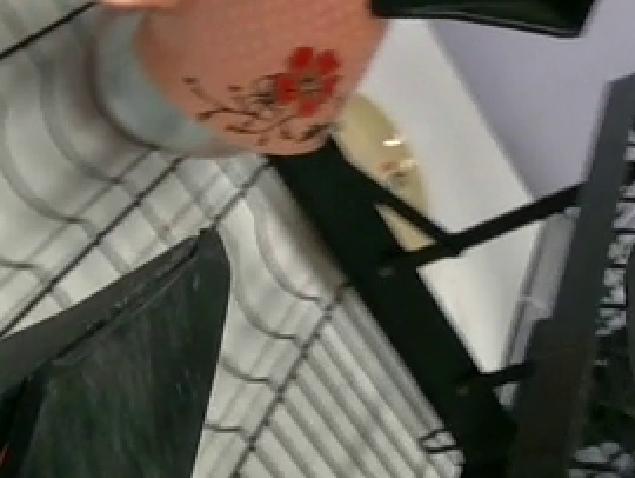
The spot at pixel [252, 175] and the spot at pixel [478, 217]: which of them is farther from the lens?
the spot at pixel [478, 217]
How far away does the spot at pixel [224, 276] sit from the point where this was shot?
16 cm
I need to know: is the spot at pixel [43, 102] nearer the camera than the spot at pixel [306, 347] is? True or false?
true
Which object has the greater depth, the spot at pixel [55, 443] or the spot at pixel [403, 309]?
the spot at pixel [403, 309]
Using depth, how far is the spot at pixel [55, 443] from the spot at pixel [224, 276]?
6 cm
